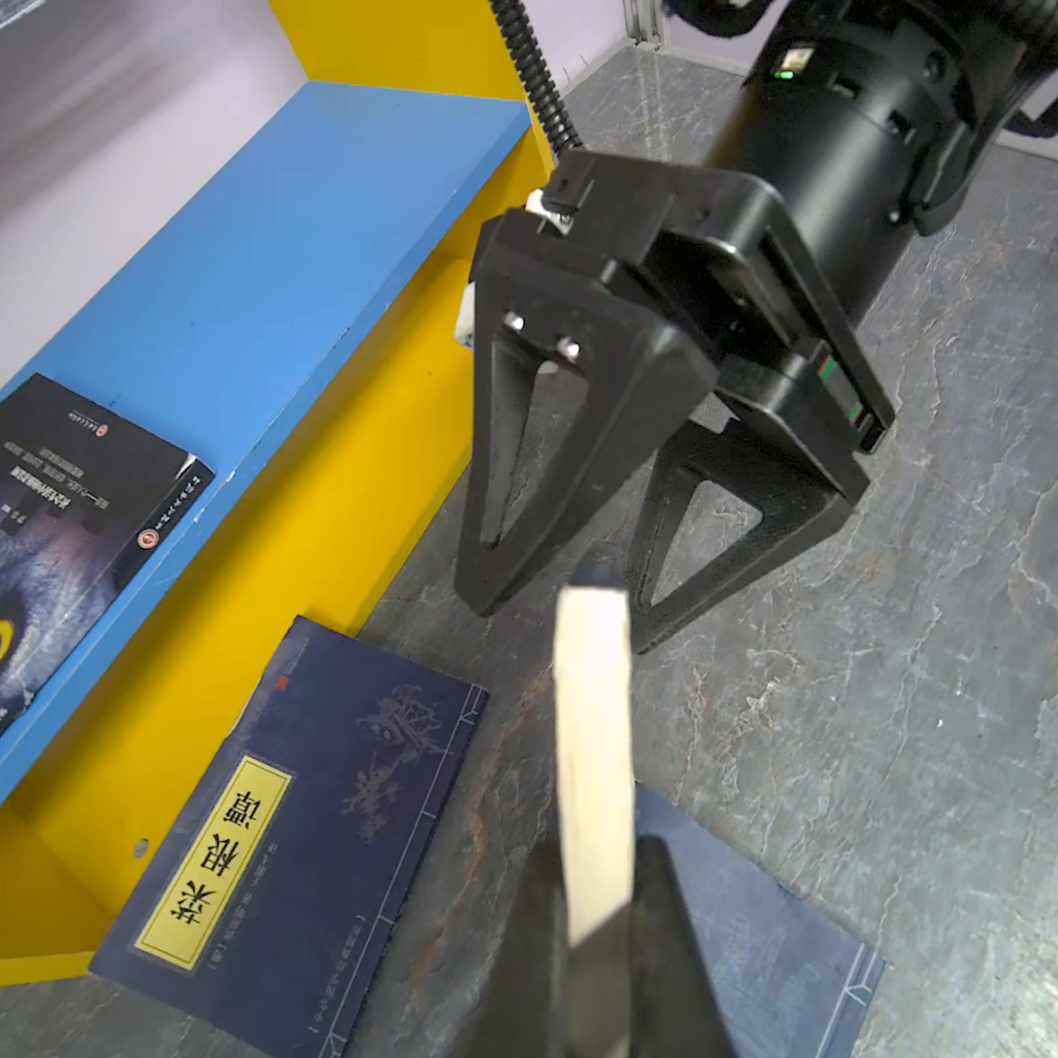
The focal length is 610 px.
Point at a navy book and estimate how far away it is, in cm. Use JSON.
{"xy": [251, 931], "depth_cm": 31.1}
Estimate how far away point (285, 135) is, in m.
0.43
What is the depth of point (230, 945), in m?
0.31
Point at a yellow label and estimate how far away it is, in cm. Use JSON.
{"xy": [179, 928], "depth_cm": 30.8}
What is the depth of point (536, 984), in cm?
6.5
